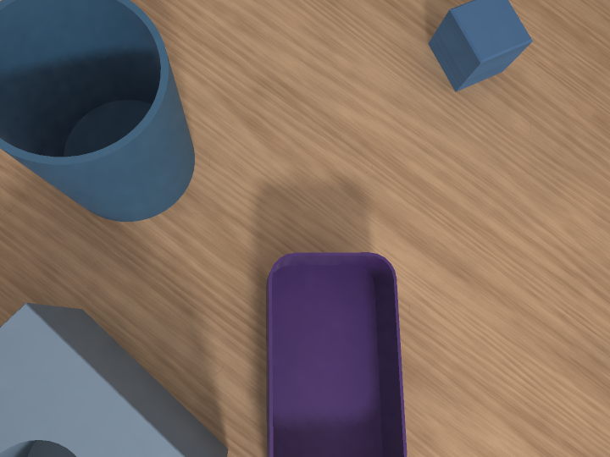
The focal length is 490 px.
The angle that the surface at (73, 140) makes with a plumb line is 89 deg.
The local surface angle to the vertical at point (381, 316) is 0 deg.
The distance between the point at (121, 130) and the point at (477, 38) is 24 cm.
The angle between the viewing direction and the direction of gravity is 13 deg.
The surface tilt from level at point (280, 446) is 0 deg.
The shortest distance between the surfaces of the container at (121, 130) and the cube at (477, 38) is 19 cm.
